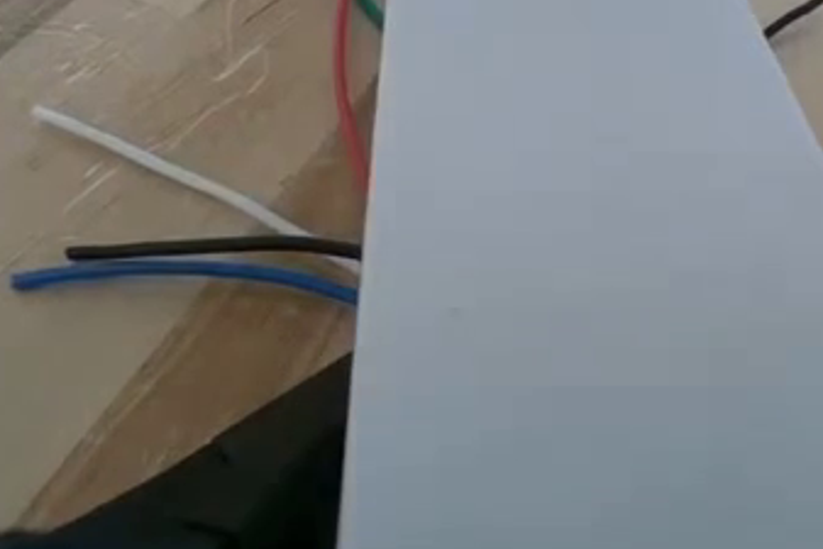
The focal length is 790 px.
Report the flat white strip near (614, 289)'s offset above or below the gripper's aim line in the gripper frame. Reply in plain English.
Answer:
Looking through the wrist camera, the vertical separation between the gripper's forward line and the flat white strip near (614, 289) is 0.024 meters up.
